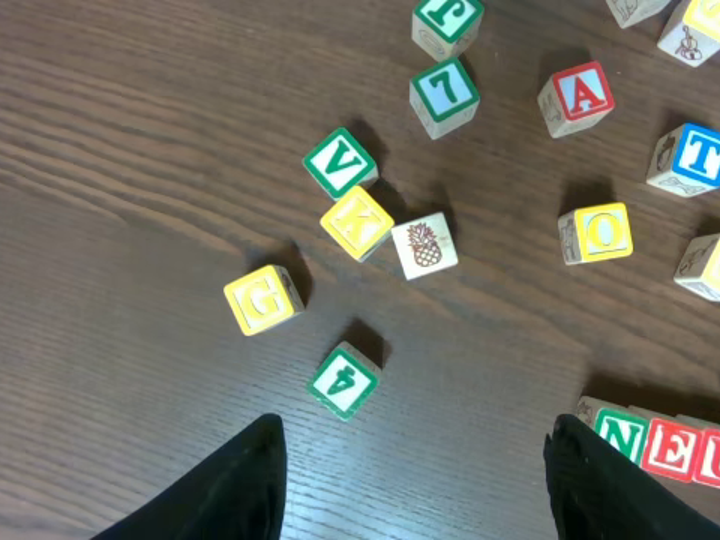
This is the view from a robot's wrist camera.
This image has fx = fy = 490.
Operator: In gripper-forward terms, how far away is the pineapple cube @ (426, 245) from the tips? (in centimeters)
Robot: 17.5
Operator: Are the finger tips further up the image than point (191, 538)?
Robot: yes
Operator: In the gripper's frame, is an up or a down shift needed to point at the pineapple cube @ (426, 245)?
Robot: down
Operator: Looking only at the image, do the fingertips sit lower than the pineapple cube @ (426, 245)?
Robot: yes
